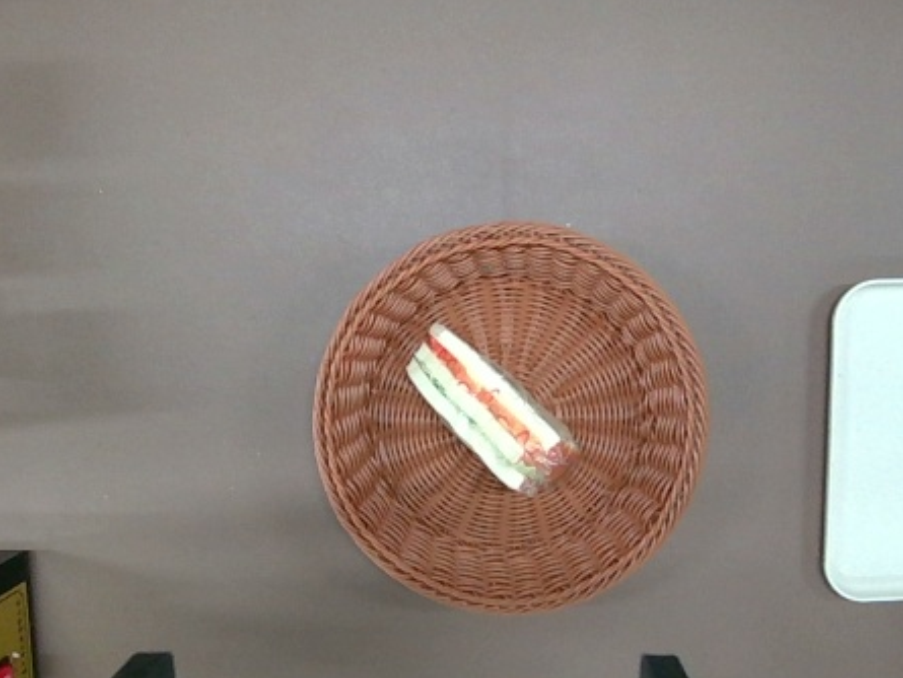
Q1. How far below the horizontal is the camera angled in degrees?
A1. 88 deg

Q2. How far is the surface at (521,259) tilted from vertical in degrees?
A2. 31 deg

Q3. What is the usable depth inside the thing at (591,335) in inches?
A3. 2 inches

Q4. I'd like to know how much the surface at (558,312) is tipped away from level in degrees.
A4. 4 deg

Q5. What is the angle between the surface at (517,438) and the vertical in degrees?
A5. 47 deg

